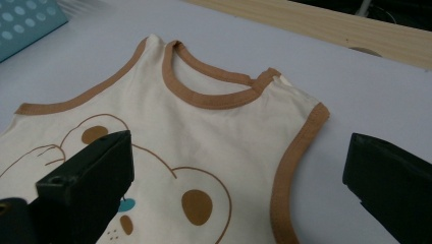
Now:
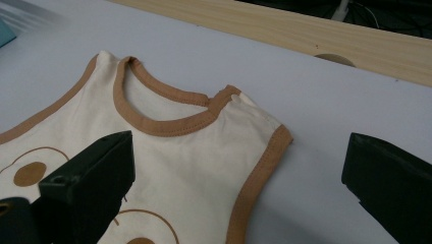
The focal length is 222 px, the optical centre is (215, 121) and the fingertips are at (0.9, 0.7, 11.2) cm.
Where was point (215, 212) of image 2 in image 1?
[261, 172]
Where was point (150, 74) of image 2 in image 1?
[194, 57]
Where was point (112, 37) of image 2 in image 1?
[156, 23]
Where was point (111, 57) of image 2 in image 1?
[160, 40]
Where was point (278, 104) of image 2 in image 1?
[315, 86]
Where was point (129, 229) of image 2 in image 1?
[186, 182]
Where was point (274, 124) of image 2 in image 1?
[313, 102]
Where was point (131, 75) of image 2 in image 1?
[177, 57]
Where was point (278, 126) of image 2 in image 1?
[317, 103]
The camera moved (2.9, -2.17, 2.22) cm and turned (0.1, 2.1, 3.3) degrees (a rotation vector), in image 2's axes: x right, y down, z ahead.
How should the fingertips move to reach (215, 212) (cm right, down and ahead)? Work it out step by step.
Same point in image 1: (261, 172)
Lens distortion: small
Without the rotation = (261, 172) rotated by (-0.1, -2.1, -3.3) degrees = (255, 170)
Disparity in y = 170 - 212 = -42 px
Pixels from centre = 170 - 121 = 49 px
Depth = (focal length * move down - pixels from centre * move ahead) / disparity = (222 * (-2.17) - 49 * 2.22) / (-42) = (-481.74 - 108.78) / (-42) = -590.52 / (-42) = 14.1 cm
Right of the camera = (x - centre x) * depth / focal length = (215 - 215) * 14.1 / 222 = 0.0 cm
Down from the camera = (y - centre y) * depth / focal length = (212 - 121) * 14.1 / 222 = 5.8 cm
Offset = (right, down, depth) - fingertips = (0.0, 5.8, 14.1) - (0.9, 0.7, 11.2) = (-0.9, 5.1, 2.9) cm
Between the fingers? no
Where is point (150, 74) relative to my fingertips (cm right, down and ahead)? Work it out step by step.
Same point in image 1: (194, 57)
Lens distortion: small
Without the rotation = (194, 57) rotated by (-0.1, -2.1, -3.3) degrees = (182, 59)
Disparity in x = 182 - 150 = 32 px
Pixels from centre = 182 - 215 = -33 px
Depth = (focal length * move right - pixels from centre * move ahead) / disparity = (222 * 2.9 - (-33) * 2.22) / 32 = (643.8 - (-73.26)) / 32 = 717.06 / 32 = 22.4 cm
Right of the camera = (x - centre x) * depth / focal length = (150 - 215) * 22.4 / 222 = -6.6 cm
Down from the camera = (y - centre y) * depth / focal length = (74 - 121) * 22.4 / 222 = -4.7 cm
Offset = (right, down, depth) - fingertips = (-6.6, -4.7, 22.4) - (0.9, 0.7, 11.2) = (-7.5, -5.4, 11.2) cm
Between the fingers? no
